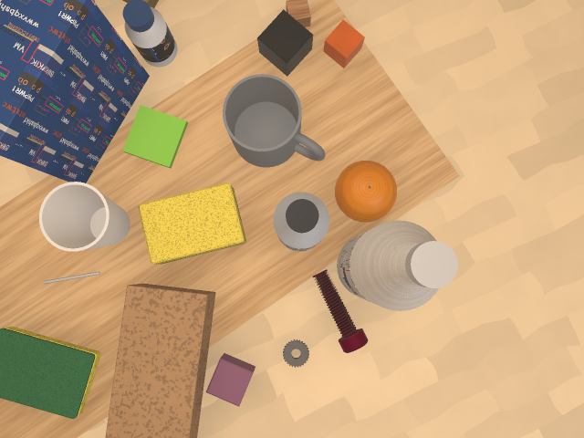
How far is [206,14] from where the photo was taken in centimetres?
67.7

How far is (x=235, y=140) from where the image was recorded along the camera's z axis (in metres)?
0.570

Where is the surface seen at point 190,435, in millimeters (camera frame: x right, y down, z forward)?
(-107, 227, 576)

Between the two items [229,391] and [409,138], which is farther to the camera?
[409,138]

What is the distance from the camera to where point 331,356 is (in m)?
0.640

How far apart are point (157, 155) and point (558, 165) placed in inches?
18.86

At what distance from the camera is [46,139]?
524mm

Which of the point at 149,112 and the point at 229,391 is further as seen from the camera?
the point at 149,112

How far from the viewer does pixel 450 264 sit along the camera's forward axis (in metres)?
0.348

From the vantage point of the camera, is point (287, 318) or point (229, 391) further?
point (287, 318)

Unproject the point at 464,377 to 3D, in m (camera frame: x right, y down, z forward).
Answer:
(0.200, 0.183, 0.637)

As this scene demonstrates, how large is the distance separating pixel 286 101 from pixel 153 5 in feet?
0.692

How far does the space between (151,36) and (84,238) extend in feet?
0.772

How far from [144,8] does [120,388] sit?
1.304 feet

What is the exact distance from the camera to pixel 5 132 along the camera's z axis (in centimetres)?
45.9

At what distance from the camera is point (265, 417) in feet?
2.080

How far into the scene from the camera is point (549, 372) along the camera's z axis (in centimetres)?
63.8
